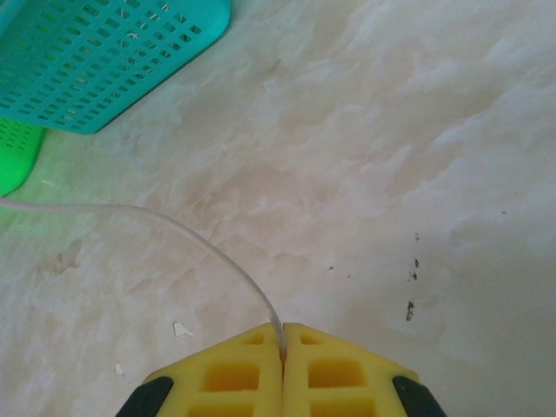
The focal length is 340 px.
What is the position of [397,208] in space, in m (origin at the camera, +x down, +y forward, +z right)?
(-0.001, 0.126, 0.044)

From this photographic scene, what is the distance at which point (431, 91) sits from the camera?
135 mm

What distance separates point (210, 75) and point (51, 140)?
286 millimetres

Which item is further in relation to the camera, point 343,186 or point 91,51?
point 91,51

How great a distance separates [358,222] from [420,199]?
0.025 metres

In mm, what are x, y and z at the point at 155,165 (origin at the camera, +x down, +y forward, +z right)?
(-33, 242, -88)

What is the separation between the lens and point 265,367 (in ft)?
0.222

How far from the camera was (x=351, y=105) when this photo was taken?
0.511 ft

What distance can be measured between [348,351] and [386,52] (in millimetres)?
135

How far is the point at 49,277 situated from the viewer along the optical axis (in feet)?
0.930

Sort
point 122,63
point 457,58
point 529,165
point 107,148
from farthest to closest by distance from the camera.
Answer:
point 107,148 > point 122,63 > point 457,58 > point 529,165

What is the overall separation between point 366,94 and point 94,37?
0.183 metres

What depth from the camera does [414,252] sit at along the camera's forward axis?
0.117m

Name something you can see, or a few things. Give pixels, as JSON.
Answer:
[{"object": "whitish strand", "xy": [174, 221]}]

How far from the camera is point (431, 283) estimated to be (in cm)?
11.1

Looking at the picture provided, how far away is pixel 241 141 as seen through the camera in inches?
7.63

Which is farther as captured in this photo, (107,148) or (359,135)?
(107,148)

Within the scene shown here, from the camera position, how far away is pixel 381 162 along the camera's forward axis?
13.7cm
